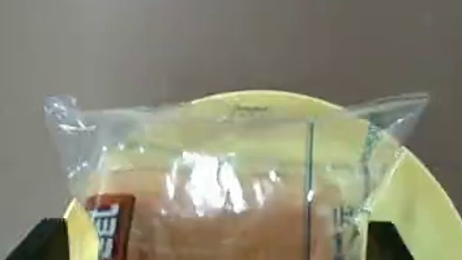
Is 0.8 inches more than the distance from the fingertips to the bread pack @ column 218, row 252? Yes
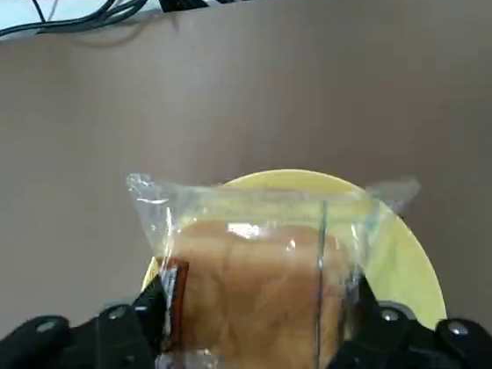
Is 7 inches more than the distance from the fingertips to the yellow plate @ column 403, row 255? Yes
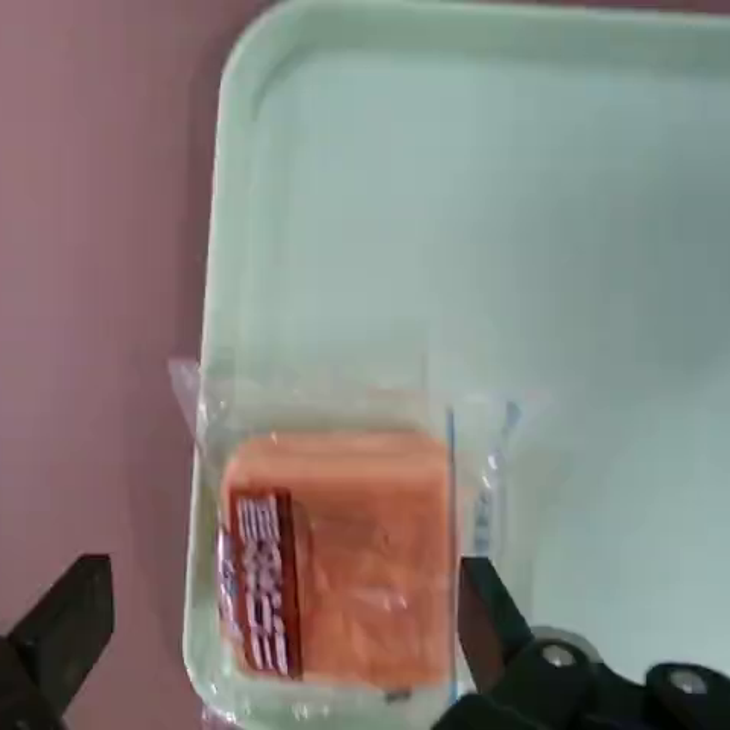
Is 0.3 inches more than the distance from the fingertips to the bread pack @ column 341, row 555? No
